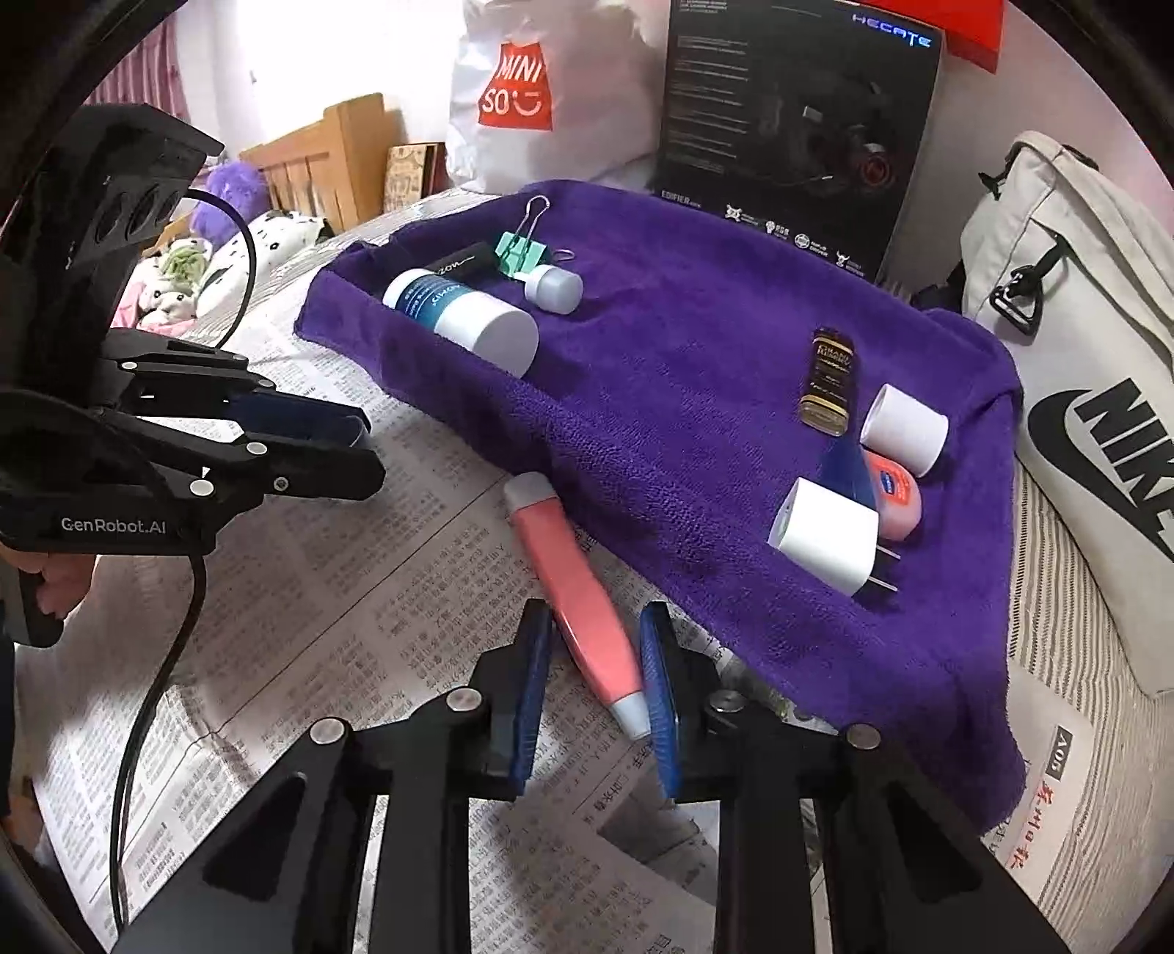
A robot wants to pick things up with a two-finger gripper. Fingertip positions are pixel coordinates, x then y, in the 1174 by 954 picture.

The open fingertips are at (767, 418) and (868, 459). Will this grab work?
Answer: No

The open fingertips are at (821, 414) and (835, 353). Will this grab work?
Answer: No

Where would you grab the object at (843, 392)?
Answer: [[785, 359], [872, 396]]

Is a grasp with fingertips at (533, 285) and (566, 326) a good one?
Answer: Yes

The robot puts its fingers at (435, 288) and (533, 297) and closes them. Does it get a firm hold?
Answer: No

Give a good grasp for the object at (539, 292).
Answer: [[497, 297], [613, 311]]

